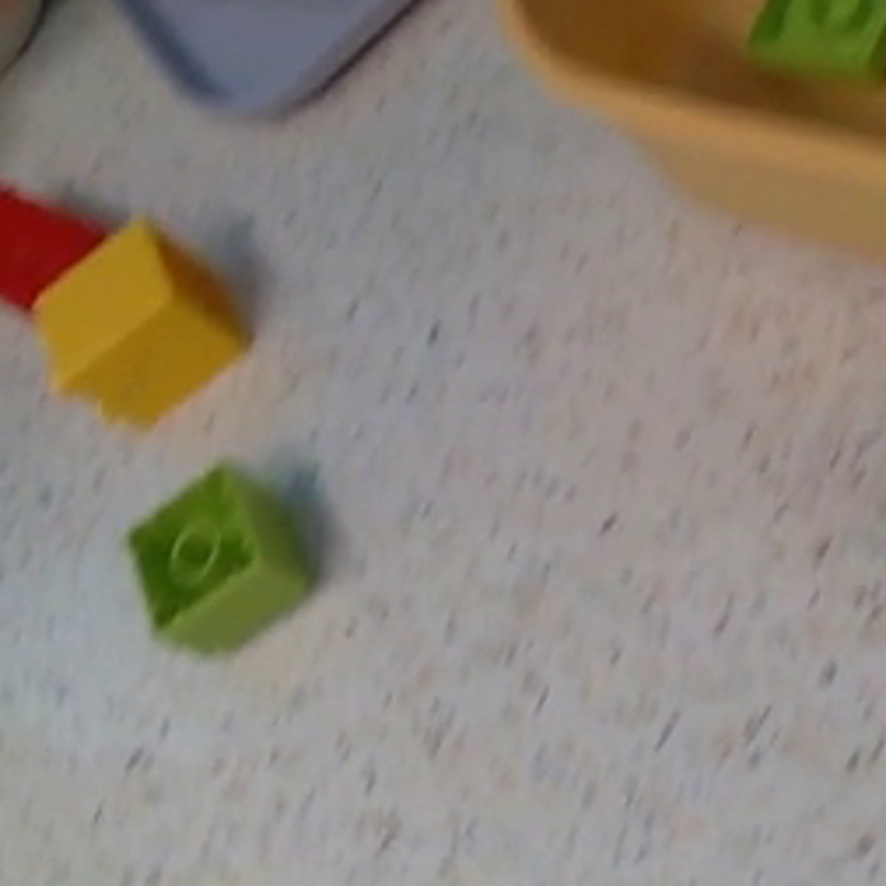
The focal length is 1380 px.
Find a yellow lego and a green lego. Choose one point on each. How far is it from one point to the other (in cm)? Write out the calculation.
Yellow lego: at (141, 320), depth ≈ 33.6 cm
Green lego: at (218, 555), depth ≈ 30.9 cm
Offset in the image plane ≈ 6.1 cm
Depth offset = 33.6 - 30.9 = 2.7 cm
Distance = sqrt(offset in the image plane^2 + depth offset^2) = sqrt(6.1^2 + 2.7^2) = 6.7 cm
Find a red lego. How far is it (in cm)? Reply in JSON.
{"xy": [15, 243], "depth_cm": 38.8}
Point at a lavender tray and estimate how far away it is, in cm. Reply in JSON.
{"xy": [271, 26], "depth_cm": 40.0}
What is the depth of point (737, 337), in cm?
29.7
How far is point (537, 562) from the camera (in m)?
0.30
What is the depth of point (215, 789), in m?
0.31
